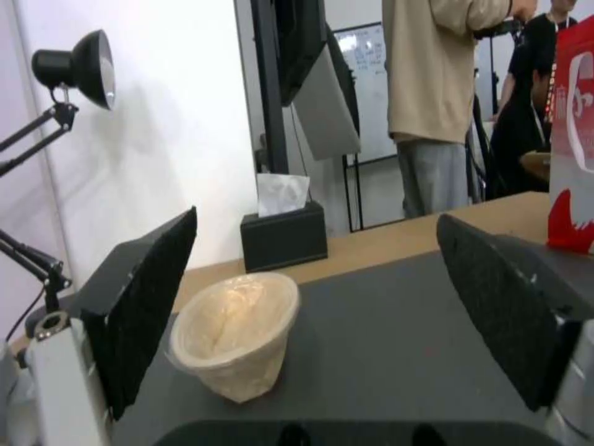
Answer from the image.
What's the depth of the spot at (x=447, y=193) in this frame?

128.1 cm

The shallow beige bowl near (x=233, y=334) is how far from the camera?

40.9 cm

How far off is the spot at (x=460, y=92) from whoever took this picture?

120.8 cm

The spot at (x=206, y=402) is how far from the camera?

35.9 cm

